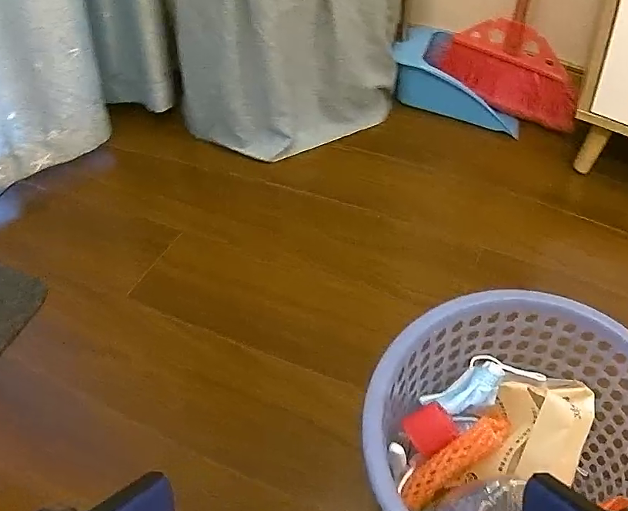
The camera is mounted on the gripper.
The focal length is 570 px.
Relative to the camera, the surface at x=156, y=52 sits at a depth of 37.0 inches.
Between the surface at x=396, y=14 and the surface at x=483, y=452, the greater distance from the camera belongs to the surface at x=396, y=14.
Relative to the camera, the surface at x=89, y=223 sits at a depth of 33.3 inches.
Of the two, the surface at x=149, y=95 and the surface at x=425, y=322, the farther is the surface at x=149, y=95.
